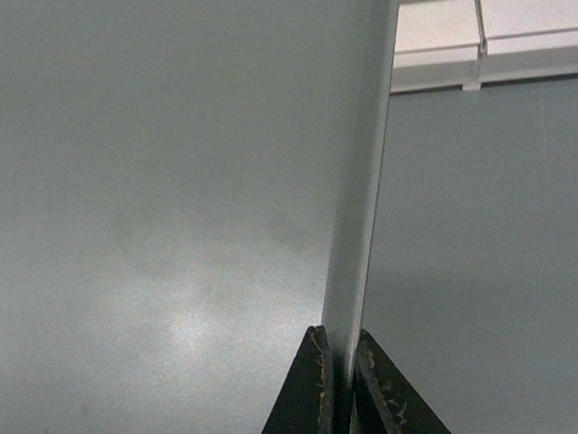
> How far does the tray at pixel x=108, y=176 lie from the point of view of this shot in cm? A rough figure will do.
Along the camera's viewing axis, the tray at pixel x=108, y=176 is 13 cm out.
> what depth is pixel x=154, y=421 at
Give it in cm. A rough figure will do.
Along the camera's viewing axis, pixel x=154, y=421 is 11 cm out.
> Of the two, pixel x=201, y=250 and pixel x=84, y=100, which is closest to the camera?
Between pixel x=84, y=100 and pixel x=201, y=250, the nearer to the camera turns out to be pixel x=201, y=250.
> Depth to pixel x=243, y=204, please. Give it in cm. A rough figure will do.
Measured from the camera, pixel x=243, y=204 is 12 cm away.
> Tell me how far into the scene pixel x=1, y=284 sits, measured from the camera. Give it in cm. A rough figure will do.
From the lens, pixel x=1, y=284 is about 13 cm away.
